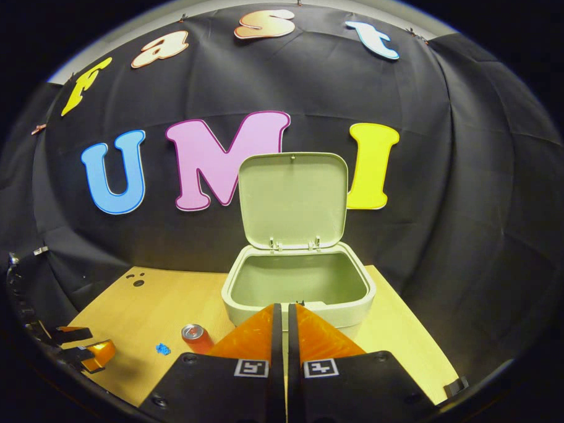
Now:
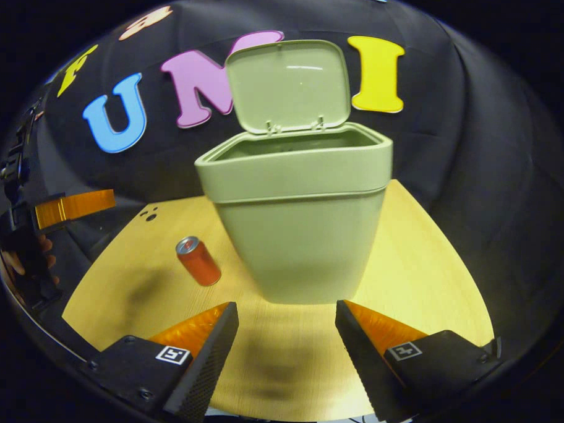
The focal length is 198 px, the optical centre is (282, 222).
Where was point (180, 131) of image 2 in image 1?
[178, 212]
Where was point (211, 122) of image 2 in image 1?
[209, 209]
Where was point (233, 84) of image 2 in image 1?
[243, 194]
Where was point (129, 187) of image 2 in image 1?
[118, 247]
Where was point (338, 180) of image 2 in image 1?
[335, 322]
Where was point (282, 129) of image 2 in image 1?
[283, 247]
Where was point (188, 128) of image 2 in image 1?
[187, 211]
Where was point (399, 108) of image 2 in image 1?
[383, 204]
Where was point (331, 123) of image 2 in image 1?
[325, 243]
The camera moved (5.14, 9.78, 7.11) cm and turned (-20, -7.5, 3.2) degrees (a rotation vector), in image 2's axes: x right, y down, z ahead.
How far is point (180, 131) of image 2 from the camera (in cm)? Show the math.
Same point in image 1: (178, 212)
Lens distortion: too large to triangulate
Depth ≈ 50.3 cm
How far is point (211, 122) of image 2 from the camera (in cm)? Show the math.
Same point in image 1: (209, 209)
Lens distortion: too large to triangulate
Depth ≈ 48.8 cm
